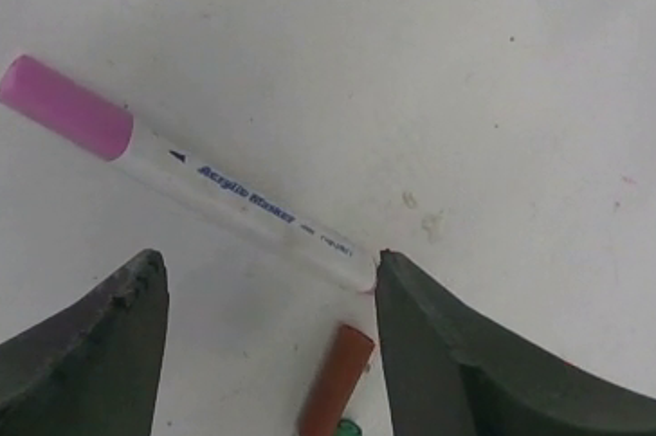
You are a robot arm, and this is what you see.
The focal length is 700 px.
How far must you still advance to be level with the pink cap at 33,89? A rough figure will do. Around 0.04 m forward.
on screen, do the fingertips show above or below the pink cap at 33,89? In the image, the fingertips are below the pink cap at 33,89.
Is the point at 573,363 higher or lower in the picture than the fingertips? In the picture, the point at 573,363 appears lower than the fingertips.
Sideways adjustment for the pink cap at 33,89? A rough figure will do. It's 0.05 m left.
